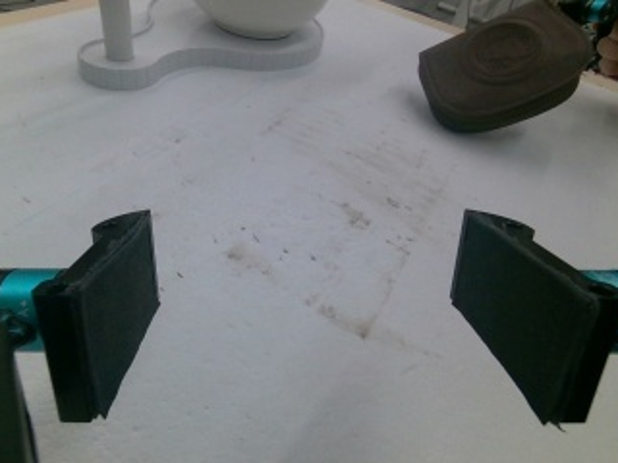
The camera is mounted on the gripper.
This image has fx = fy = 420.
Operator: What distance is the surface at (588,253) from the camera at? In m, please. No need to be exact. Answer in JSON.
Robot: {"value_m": 0.27}
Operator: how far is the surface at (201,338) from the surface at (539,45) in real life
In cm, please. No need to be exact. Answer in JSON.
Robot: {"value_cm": 31}
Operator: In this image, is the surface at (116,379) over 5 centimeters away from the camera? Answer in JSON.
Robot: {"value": true}
